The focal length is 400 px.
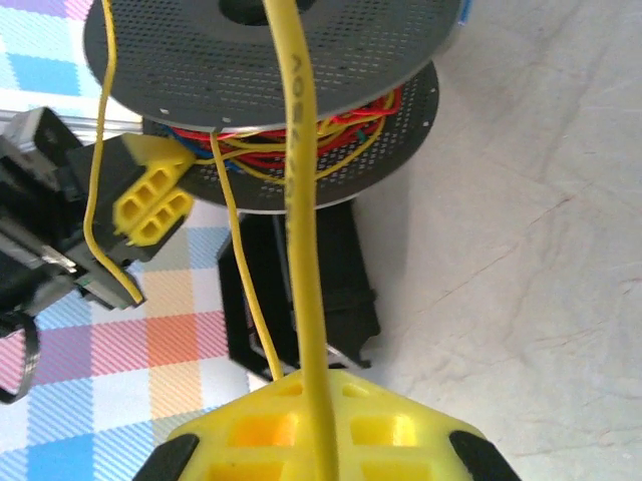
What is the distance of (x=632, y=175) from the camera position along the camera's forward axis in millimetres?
166

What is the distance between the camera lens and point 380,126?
22.0cm

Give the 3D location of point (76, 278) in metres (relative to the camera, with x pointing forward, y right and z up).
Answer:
(0.208, -0.127, -0.019)

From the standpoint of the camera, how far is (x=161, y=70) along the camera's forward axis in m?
0.186

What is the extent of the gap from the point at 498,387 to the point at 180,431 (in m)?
0.216

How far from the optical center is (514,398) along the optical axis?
0.722 feet

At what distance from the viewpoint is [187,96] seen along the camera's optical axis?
176 mm

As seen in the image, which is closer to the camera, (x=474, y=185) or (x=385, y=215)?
(x=474, y=185)

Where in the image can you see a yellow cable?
(299,200)

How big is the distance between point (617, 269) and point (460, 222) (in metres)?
0.092

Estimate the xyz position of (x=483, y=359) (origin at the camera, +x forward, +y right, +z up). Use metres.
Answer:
(0.239, 0.102, -0.072)

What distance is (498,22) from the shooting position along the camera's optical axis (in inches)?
8.71

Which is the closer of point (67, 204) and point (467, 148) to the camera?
point (67, 204)

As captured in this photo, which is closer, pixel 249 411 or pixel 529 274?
pixel 249 411

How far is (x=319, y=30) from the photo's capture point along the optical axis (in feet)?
0.604

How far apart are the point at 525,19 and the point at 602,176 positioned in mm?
96

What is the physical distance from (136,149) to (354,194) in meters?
0.120

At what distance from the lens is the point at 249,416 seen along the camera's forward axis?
7.1 cm
